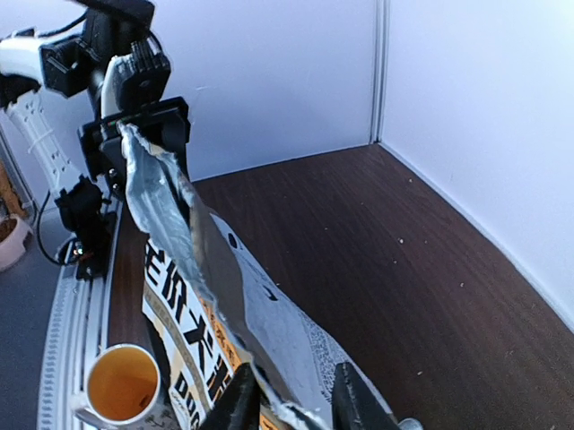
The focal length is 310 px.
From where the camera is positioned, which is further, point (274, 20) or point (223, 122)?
point (223, 122)

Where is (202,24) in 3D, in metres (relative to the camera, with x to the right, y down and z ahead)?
(-0.194, -0.411, 0.555)

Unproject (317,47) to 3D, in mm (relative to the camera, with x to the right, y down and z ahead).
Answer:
(63, -410, 678)

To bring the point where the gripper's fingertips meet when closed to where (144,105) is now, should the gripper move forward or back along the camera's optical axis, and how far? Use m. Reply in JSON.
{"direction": "forward", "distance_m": 0.127}

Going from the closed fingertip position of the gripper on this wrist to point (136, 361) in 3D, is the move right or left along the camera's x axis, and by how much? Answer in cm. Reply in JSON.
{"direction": "left", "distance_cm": 17.2}

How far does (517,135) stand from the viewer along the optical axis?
16.83 inches

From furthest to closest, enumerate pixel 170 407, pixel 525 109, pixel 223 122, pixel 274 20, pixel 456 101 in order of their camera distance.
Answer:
1. pixel 223 122
2. pixel 274 20
3. pixel 456 101
4. pixel 525 109
5. pixel 170 407

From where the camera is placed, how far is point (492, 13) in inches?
15.14

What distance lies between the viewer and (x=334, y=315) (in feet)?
1.38

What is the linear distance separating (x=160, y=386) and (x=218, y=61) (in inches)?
25.16

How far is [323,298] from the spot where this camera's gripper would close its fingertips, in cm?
36.4

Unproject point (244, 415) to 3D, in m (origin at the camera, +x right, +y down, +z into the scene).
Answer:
(-0.012, 0.052, 0.066)

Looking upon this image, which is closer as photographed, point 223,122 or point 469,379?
point 469,379

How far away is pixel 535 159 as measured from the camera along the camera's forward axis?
40.2 cm

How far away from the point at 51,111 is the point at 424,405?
0.90 metres

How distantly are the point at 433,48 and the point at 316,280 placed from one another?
55.6cm

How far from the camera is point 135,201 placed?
157 millimetres

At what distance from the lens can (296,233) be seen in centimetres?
56.2

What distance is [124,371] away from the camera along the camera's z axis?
0.28 metres

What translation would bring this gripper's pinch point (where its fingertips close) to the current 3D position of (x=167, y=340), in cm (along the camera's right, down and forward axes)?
(-10.2, 4.9, 12.5)

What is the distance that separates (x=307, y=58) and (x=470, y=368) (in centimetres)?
72.7

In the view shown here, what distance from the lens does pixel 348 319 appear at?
1.359 feet

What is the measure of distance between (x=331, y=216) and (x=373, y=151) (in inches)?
12.22

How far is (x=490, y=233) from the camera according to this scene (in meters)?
0.54

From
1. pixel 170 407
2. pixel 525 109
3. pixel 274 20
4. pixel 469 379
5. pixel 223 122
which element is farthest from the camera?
pixel 223 122

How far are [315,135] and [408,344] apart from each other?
60.9 cm

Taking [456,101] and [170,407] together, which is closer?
[170,407]
